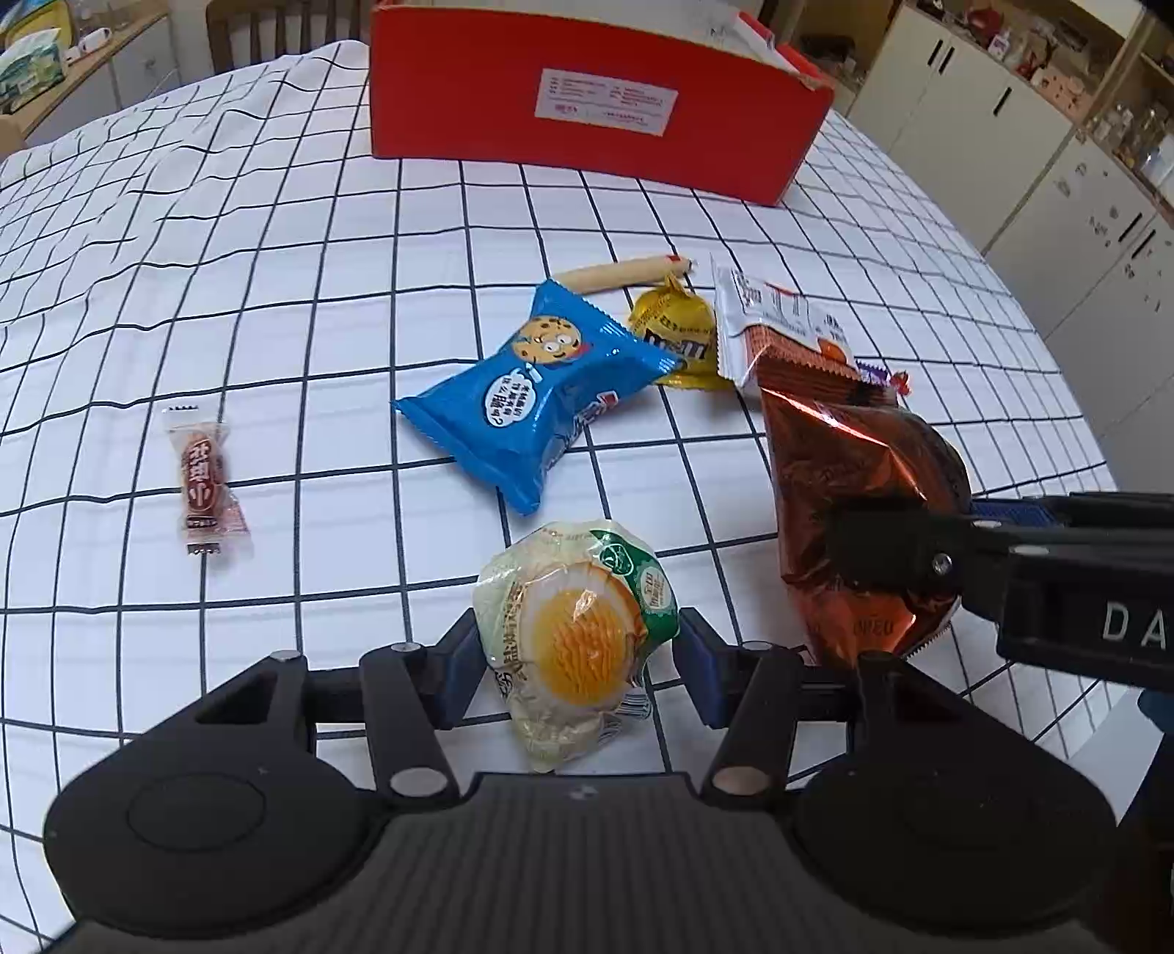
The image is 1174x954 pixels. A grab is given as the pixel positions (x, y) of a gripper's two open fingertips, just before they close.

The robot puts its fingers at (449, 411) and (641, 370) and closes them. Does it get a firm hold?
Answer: No

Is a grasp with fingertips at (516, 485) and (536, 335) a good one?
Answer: No

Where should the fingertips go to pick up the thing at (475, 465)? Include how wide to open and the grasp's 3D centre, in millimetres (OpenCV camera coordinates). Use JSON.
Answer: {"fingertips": [[479, 351], [601, 447]], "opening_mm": 65, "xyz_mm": [-17, -36, 214]}

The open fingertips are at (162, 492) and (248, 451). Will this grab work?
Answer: Yes

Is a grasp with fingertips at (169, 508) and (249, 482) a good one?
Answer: Yes

